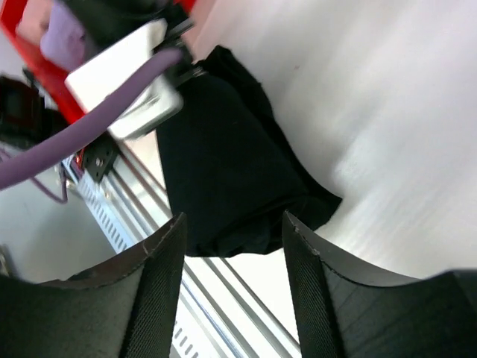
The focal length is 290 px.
end effector to the black cloth near (234,174) axial:
6.2 cm.
